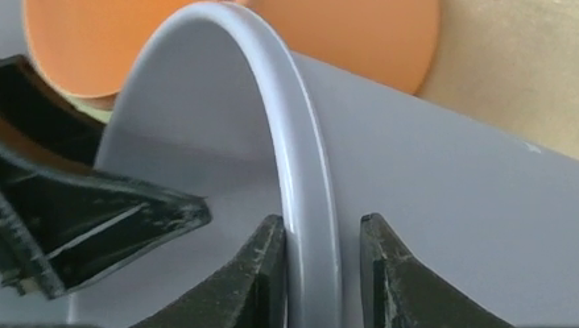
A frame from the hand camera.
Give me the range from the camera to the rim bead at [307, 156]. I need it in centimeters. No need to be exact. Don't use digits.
Fourteen centimetres
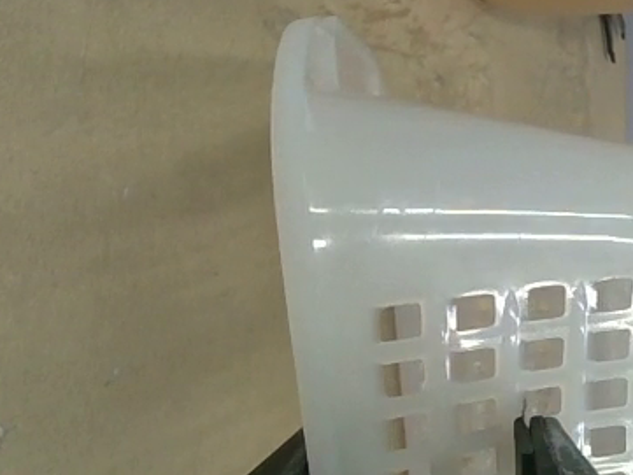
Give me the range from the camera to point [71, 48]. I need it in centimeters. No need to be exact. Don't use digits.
Twenty-five centimetres
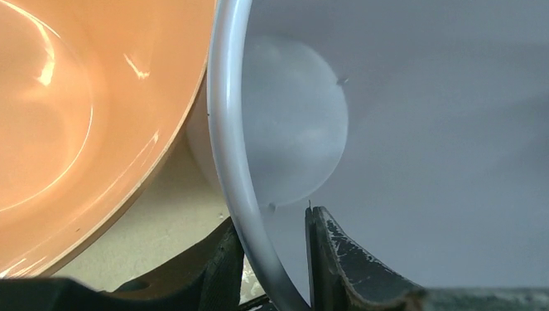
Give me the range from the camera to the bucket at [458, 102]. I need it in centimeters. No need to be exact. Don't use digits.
Twenty-three centimetres
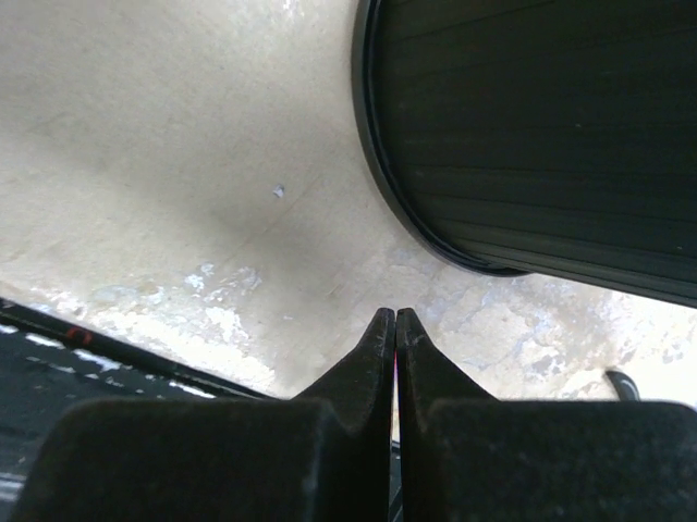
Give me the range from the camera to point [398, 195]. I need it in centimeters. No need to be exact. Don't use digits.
Twenty-six centimetres
